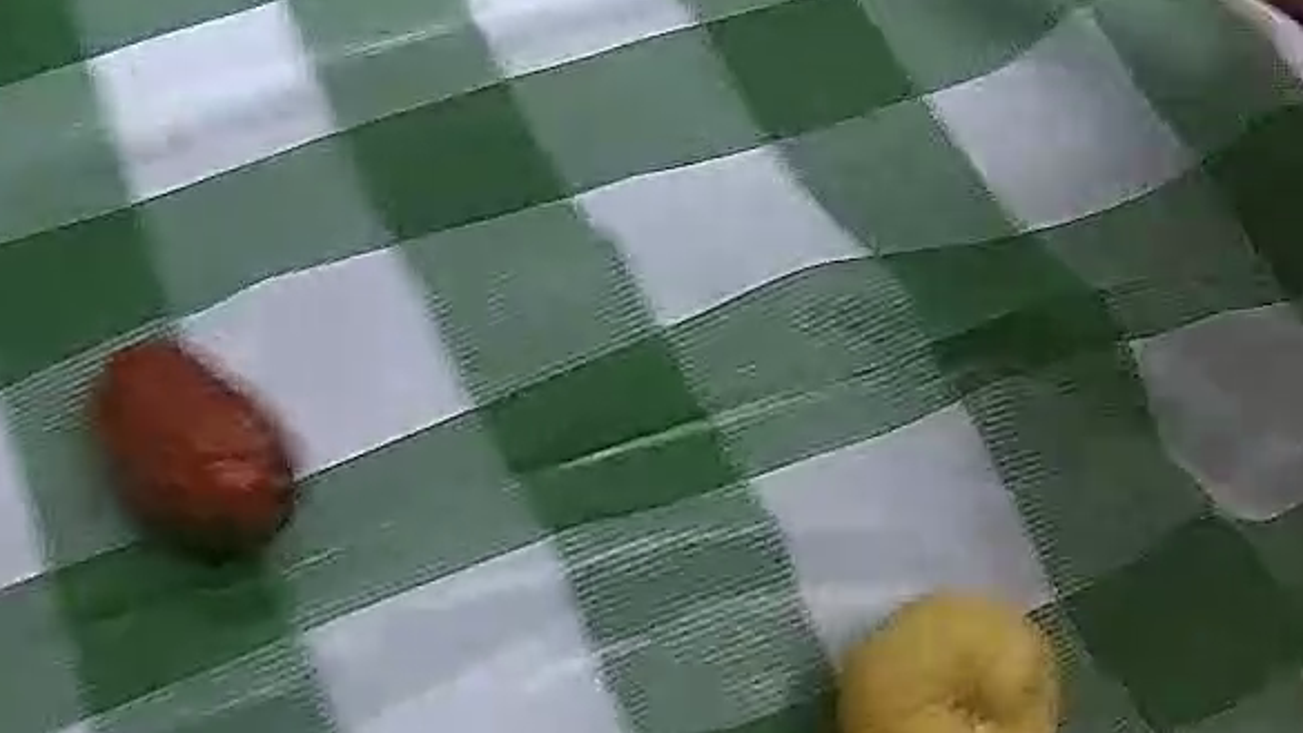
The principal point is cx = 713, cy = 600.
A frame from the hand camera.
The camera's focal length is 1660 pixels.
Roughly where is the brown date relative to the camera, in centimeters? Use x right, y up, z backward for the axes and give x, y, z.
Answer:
[-5.9, 1.5, -20.4]
